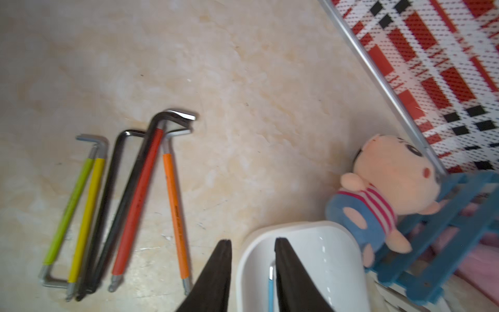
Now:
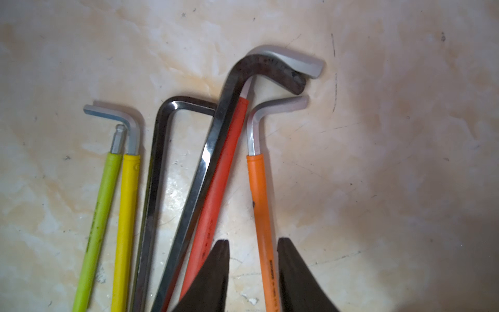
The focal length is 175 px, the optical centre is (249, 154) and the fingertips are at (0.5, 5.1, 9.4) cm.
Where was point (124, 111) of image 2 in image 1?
[98, 138]
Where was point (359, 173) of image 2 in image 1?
[220, 160]
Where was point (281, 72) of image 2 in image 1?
[177, 118]
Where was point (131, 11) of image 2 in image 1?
[107, 95]
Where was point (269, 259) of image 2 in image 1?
[175, 205]
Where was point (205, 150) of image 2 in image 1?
[139, 151]
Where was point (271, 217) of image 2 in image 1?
[177, 185]
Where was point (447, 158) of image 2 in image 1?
[259, 151]
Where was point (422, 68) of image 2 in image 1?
[241, 116]
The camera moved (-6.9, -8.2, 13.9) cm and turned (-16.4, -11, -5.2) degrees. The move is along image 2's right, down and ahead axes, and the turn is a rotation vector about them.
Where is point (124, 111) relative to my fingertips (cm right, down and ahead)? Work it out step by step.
Match in image 1: (98, 138)
Lens distortion: small
Without the rotation = (98, 138) rotated by (16.4, 11, 5.2) degrees = (144, 79)
Disparity in y = 79 − 111 = -32 px
Pixels from centre = 79 − 154 = -75 px
Depth = (focal length × move down − pixels from centre × move ahead) / disparity = (175 × (-8.2) − (-75) × 13.9) / (-32) = (-1435 − (-1042.5)) / (-32) = -392.5 / (-32) = 12.3 cm
Right of the camera ≈ -8.8 cm
Down from the camera ≈ -2.8 cm
From the fingertips = (right, down, depth) − fingertips = (-8.8, -2.8, 12.3) − (0.5, 5.1, 9.4) = (-9.3, -7.9, 2.9) cm
Between the fingers? no
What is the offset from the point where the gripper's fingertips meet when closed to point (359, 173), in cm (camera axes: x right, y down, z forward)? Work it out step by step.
Match in image 1: (220, 160)
Lens distortion: small
Without the rotation = (220, 160) rotated by (16.4, 11, 5.2) degrees = (256, 108)
Disparity in x = 256 − 359 = -103 px
Pixels from centre = 256 − 249 = 7 px
Depth = (focal length × move right − pixels from centre × move ahead) / disparity = (175 × (-6.9) − 7 × 13.9) / (-103) = (-1207.5 − 97.3) / (-103) = -1304.8 / (-103) = 12.7 cm
Right of the camera = (x − centre x) × depth / focal length = (359 − 249) × 12.7 / 175 = 8.0 cm
Down from the camera = (y − centre y) × depth / focal length = (173 − 154) × 12.7 / 175 = 1.4 cm
From the fingertips = (right, down, depth) − fingertips = (8.0, 1.4, 12.7) − (0.5, 5.1, 9.4) = (7.5, -3.7, 3.3) cm
Between the fingers? no
